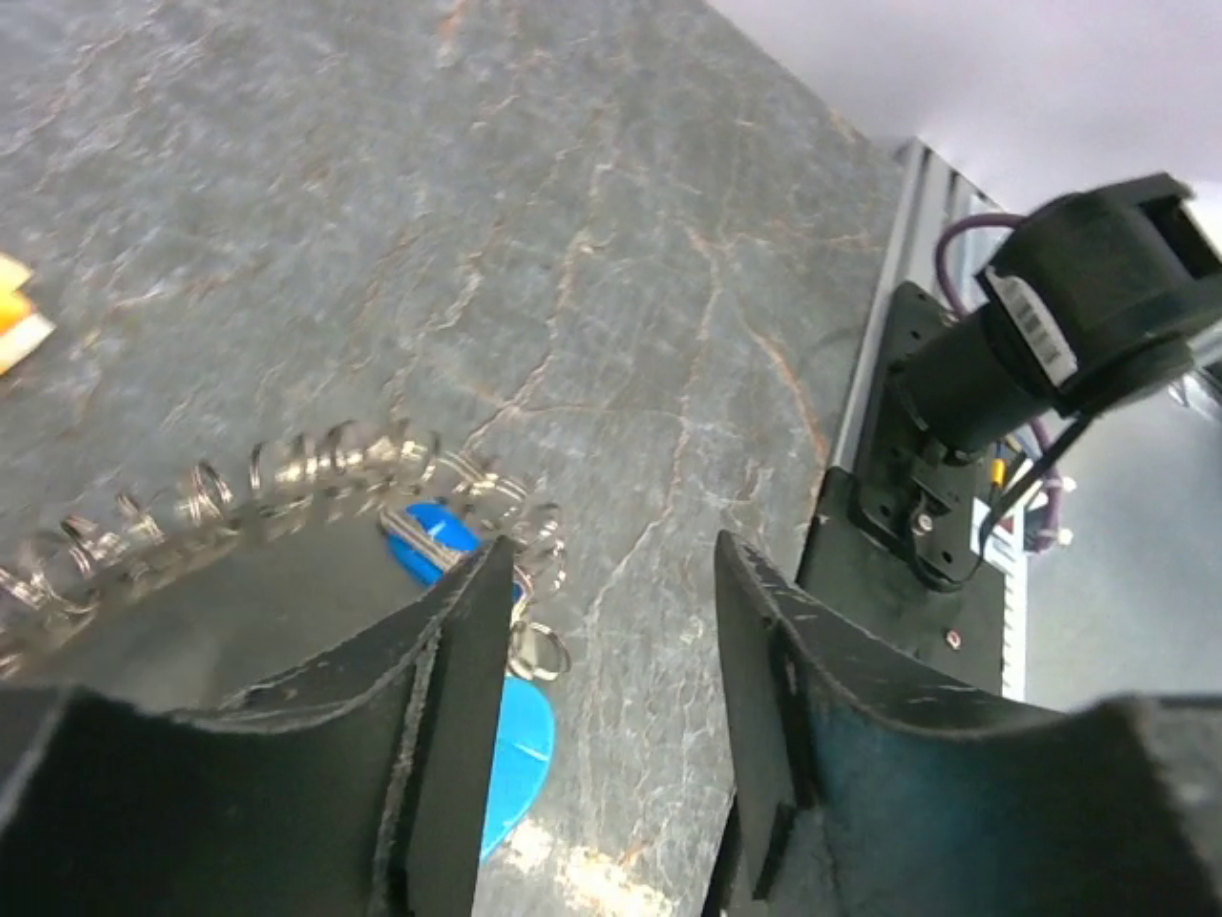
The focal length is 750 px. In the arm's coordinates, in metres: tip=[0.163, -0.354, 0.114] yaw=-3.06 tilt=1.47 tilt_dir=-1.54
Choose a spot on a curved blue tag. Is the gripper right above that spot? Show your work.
Curved blue tag: pixel (527, 721)
Going straight down, the gripper lands at: (462, 689)
Offset right in the picture ≈ 0.018 m
Offset up in the picture ≈ -0.009 m
Picture right, in the arm's axes = (cos(yaw), sin(yaw)) = (cos(-3.06), sin(-3.06)) = (-0.997, -0.082)
Picture up, in the arm's axes = (-sin(yaw), cos(yaw)) = (0.082, -0.997)
Move = offset right × picture right + offset up × picture up = 0.018 × (-0.997, -0.082) + (-0.009) × (0.082, -0.997) = (-0.019, 0.007) m
Target = tip + move = (0.163, -0.354) + (-0.019, 0.007) = (0.144, -0.347) m
Distance to move = √((-0.019)² + 0.007²) = 0.02025 m
Lined up (within 0.02 m)? 0.02025 ≥ 0.02, so no
